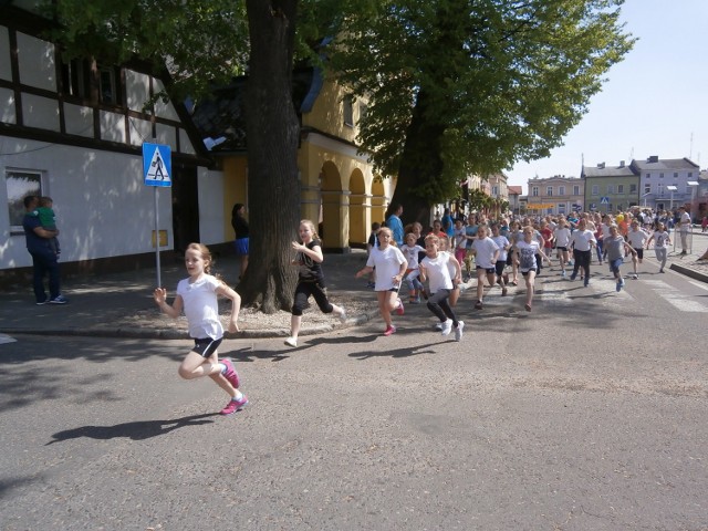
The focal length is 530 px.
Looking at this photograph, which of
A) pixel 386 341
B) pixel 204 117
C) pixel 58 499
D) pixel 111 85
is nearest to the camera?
pixel 58 499

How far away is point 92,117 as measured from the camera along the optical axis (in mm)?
13383

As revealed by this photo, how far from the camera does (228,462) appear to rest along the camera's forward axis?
376 centimetres

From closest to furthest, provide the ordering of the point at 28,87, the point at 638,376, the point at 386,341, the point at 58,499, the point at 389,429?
the point at 58,499
the point at 389,429
the point at 638,376
the point at 386,341
the point at 28,87

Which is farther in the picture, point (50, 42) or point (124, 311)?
point (50, 42)

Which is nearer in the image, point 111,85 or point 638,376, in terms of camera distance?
point 638,376

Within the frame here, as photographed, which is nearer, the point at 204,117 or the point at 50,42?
the point at 50,42

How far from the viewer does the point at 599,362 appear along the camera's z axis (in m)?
6.39

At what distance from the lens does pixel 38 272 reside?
9836mm

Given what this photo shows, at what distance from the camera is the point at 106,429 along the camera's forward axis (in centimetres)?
436

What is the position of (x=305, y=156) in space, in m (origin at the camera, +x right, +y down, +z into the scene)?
(-1.73, -3.93, 19.22)

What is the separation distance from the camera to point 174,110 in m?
16.3

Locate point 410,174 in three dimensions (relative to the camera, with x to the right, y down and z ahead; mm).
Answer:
(1852, -2967, 17344)

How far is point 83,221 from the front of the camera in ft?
43.7

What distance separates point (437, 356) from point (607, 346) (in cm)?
239

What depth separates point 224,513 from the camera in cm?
310

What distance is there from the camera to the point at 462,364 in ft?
20.9

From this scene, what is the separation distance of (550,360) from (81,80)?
499 inches

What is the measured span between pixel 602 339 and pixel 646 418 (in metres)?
3.25

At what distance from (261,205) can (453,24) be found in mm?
9769

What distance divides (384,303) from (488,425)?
3.70m

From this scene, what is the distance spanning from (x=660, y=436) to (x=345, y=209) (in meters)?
18.7

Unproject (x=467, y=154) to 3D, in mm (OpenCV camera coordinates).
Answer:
(3543, -3474, 16672)
